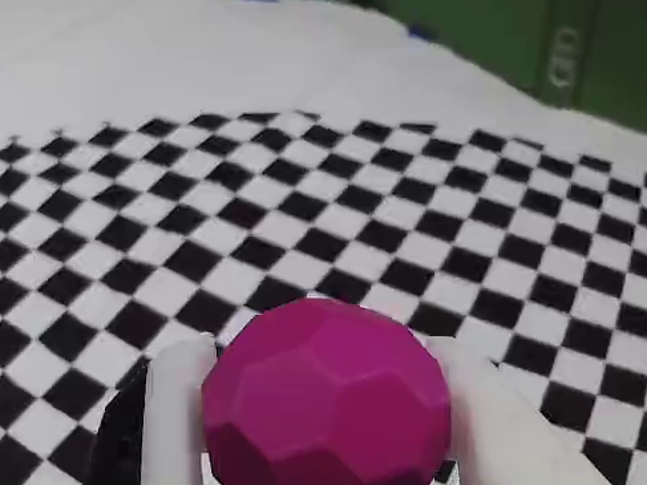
- the small faceted magenta-pink ball located at 326,417 distance to camera: 9.2 cm
- the point at 359,105 vs the point at 217,405 farther: the point at 359,105
- viewer distance to the point at 553,95: 43.4 cm
- the point at 381,294 distance to camera: 29.6 cm
- distance camera to the point at 440,63: 47.4 cm
- Euclidean the point at 217,405–the small faceted magenta-pink ball located at 326,417: 1.7 cm
